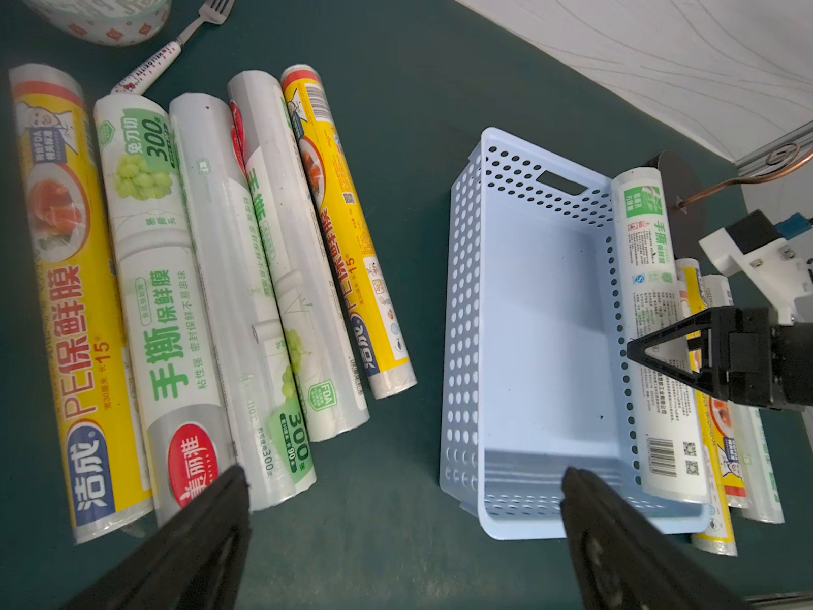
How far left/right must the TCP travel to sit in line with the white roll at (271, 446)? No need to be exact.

Something like 9 centimeters left.

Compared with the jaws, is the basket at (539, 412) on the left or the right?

Easy: right.

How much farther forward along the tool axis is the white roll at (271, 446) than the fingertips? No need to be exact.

10 centimeters from the fingertips.

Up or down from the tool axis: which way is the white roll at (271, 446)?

You'd move down.

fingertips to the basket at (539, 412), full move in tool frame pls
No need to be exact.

It's 14 centimeters right, 18 centimeters down and 22 centimeters forward in the gripper's frame.

